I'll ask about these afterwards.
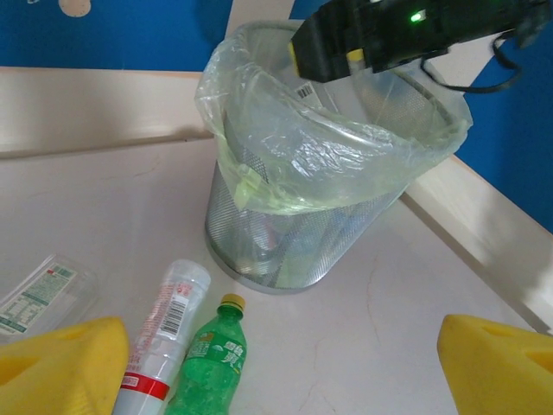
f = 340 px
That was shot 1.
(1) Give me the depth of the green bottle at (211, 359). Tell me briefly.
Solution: Depth: 332 mm.
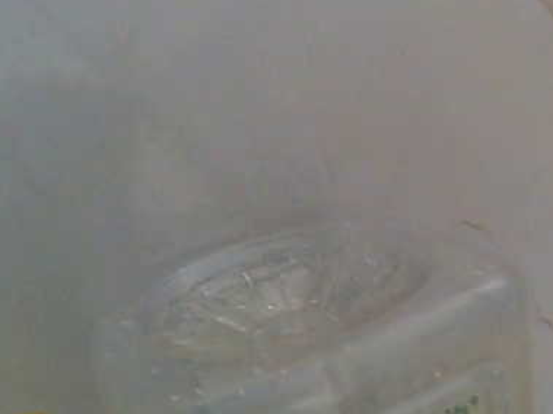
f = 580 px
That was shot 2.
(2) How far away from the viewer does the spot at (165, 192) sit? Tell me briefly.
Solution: Estimated at 115 mm.
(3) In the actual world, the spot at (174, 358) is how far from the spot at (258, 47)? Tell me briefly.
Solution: Looks like 65 mm.
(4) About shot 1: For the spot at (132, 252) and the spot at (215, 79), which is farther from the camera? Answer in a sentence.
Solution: That would be the spot at (132, 252).
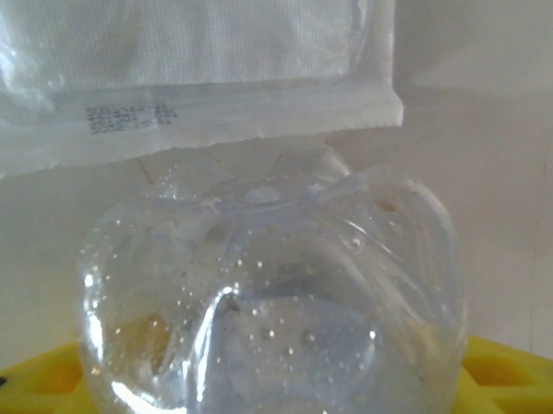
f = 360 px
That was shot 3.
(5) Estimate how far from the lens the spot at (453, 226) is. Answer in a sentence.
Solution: I'd estimate 125 mm.
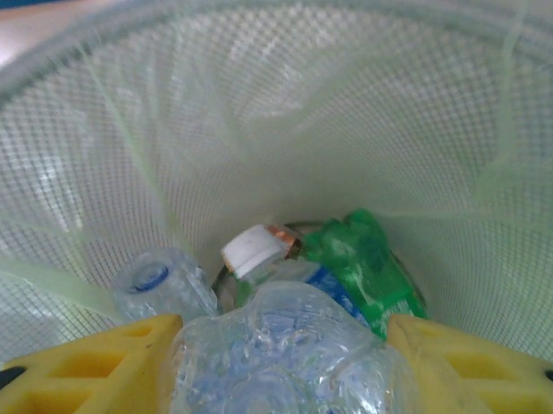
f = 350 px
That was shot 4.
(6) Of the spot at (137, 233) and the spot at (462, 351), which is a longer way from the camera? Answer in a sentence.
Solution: The spot at (137, 233) is the farther one.
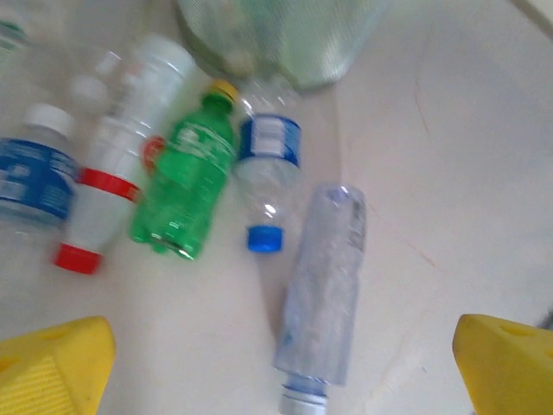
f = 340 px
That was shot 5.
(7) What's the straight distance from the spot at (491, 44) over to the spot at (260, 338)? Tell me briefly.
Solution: approx 508 mm
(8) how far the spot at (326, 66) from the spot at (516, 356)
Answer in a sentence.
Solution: It's about 321 mm.
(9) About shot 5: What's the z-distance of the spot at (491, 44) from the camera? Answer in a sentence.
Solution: The depth is 480 mm.
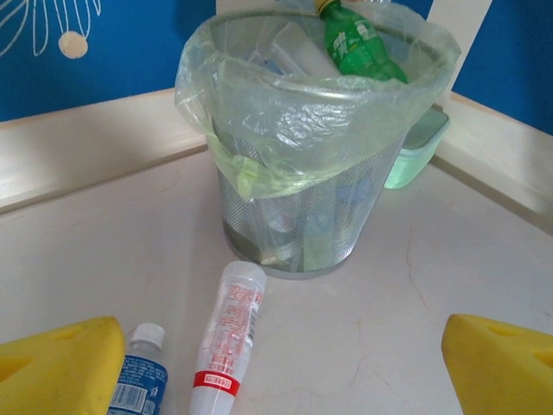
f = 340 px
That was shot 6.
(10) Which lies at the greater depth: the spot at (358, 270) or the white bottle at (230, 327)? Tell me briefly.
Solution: Looks like the spot at (358, 270).
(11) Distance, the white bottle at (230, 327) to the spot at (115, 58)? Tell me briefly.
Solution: Around 431 mm, point to point.
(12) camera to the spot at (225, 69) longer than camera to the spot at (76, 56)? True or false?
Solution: False.
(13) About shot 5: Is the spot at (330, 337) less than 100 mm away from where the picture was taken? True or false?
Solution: False.
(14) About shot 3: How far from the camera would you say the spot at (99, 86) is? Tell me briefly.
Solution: Depth: 69 mm.
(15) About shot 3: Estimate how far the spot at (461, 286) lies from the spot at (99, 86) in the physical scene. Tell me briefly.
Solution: Roughly 132 mm in a straight line.
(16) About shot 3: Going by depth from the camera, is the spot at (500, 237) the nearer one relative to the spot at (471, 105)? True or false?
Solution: False.
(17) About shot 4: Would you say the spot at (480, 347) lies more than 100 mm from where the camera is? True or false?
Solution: False.
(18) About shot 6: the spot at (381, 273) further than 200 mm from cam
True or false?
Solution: True.
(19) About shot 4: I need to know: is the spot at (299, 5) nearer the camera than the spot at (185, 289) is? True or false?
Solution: True.
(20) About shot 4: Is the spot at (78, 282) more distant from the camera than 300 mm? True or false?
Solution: False.
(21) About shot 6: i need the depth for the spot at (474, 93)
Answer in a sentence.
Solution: Its depth is about 673 mm.
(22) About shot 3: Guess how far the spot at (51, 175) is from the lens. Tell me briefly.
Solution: Roughly 75 mm.
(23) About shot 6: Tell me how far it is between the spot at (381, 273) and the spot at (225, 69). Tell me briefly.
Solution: 357 mm or so.
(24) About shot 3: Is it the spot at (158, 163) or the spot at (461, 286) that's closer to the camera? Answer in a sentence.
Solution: The spot at (158, 163) is the nearer one.
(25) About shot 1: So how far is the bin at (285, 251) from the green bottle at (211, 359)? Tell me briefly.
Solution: approx 141 mm
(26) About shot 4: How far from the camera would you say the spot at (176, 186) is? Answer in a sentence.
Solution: Its depth is about 178 mm.
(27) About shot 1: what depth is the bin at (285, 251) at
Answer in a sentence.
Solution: I'd say 403 mm.
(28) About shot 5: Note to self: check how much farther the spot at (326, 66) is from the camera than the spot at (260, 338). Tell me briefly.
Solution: 64 mm.
